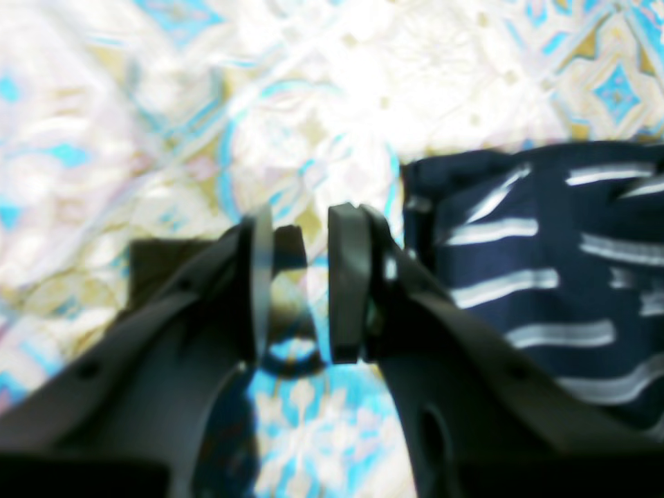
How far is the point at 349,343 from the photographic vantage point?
9.9cm

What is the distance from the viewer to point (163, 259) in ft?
0.55

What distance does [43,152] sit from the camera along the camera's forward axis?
0.498ft

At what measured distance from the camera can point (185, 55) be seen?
171 millimetres

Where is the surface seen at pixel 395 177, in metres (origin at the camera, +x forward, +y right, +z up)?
(0.209, 0.035, 0.039)

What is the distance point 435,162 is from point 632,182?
0.487ft

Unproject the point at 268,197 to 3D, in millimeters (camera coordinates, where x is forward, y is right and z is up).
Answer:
(184, -32, 25)

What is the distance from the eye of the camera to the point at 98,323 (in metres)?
0.16

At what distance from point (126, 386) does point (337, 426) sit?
0.16 m

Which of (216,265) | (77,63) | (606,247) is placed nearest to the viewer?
(216,265)

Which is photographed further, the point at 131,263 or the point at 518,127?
the point at 518,127

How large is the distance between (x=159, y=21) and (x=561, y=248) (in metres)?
0.24

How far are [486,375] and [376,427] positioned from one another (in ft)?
0.52

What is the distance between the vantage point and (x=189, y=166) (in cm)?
17.2

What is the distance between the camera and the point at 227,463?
176mm

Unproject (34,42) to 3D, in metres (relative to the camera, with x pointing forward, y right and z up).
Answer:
(0.146, -0.121, 0.084)

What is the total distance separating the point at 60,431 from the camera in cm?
4.8

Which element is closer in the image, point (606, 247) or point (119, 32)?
point (119, 32)

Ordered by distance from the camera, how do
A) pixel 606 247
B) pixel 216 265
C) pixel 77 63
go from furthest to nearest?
pixel 606 247 > pixel 77 63 > pixel 216 265

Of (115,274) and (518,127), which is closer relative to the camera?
(115,274)

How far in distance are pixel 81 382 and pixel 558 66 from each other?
312 millimetres

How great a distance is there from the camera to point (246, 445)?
18.0 cm

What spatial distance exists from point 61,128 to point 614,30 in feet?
1.18
